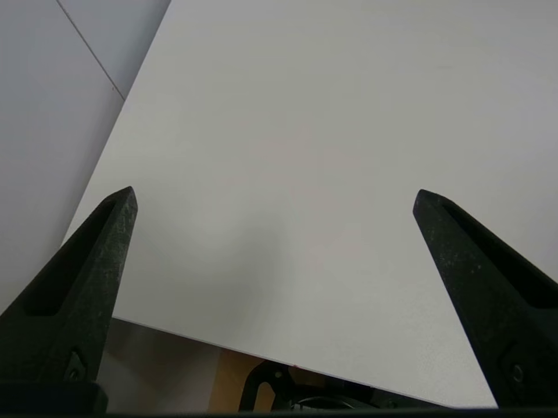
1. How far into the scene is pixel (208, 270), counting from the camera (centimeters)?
About 27.4 centimeters.
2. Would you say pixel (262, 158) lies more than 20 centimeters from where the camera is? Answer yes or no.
Yes.
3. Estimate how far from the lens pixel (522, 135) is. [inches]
About 11.8 inches.
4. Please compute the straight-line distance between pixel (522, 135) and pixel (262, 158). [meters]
About 0.199 meters.
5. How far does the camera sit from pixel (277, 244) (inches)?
About 11.0 inches.
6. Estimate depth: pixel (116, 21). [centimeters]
About 32.8 centimeters.
